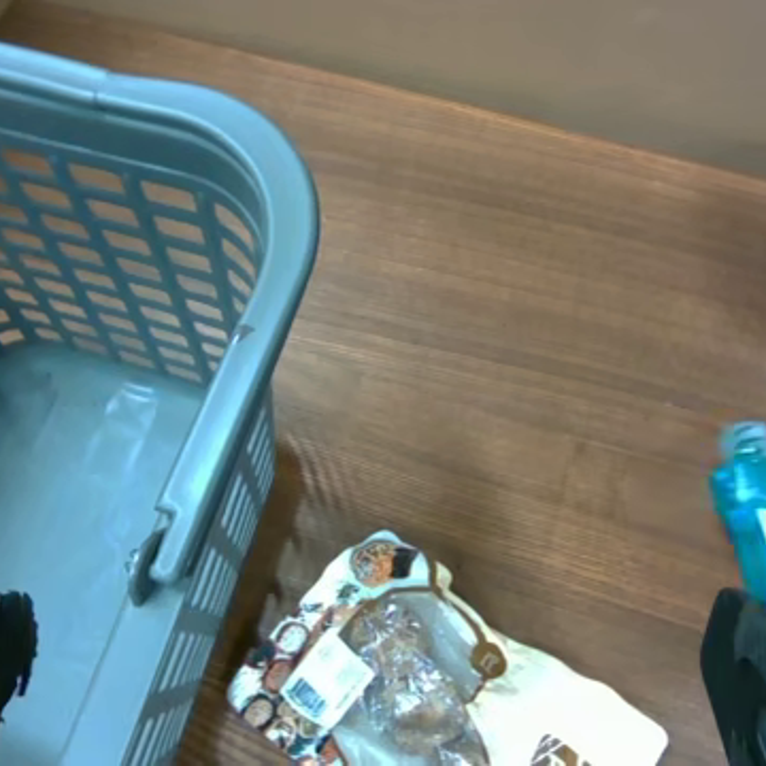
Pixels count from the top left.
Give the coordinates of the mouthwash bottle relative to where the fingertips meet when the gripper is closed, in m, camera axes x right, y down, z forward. (0.259, 0.040, 0.347)
